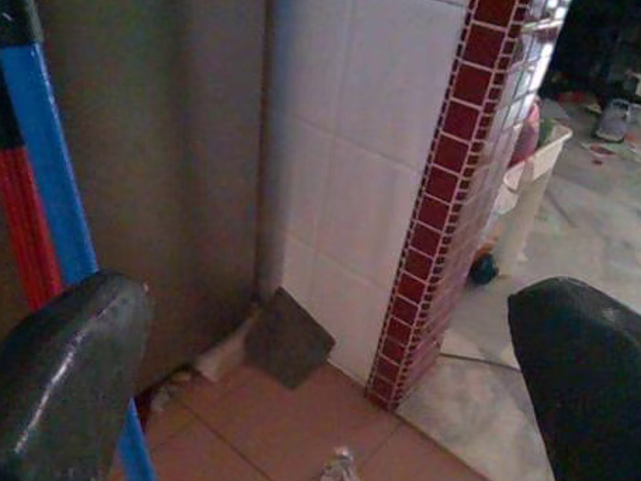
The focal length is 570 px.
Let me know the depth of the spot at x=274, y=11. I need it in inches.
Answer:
About 37.1 in.
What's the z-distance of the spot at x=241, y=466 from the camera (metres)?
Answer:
Maybe 0.945 m.
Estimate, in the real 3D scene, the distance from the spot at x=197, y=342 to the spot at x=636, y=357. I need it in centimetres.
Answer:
Roughly 101.0 cm in a straight line.
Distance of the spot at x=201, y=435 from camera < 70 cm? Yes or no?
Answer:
no
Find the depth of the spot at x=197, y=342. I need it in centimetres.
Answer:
Estimated at 103.2 cm.
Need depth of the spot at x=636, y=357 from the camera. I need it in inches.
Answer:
2.9 in or so.
